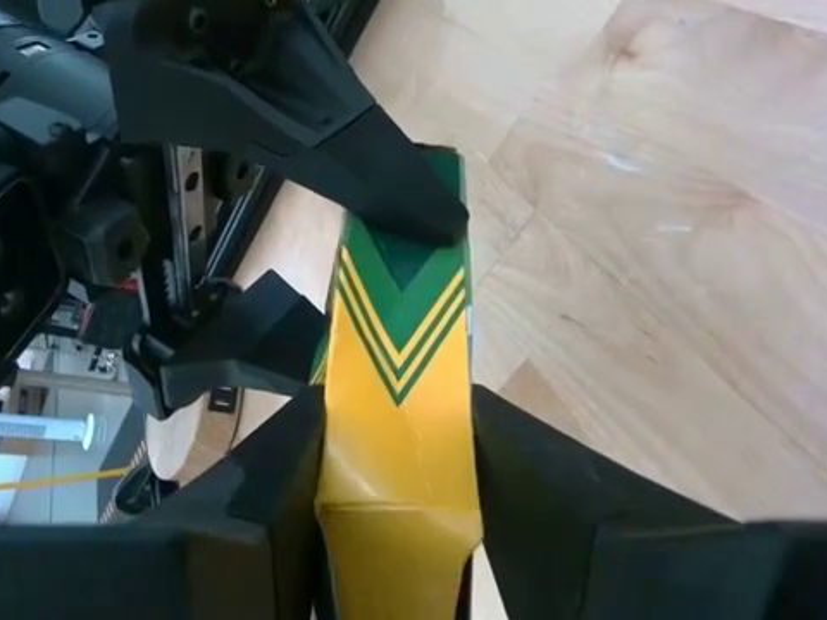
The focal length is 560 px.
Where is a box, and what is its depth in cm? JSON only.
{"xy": [397, 396], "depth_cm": 9.5}
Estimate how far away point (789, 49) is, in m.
0.17
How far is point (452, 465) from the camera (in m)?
0.09
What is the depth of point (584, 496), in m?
0.06
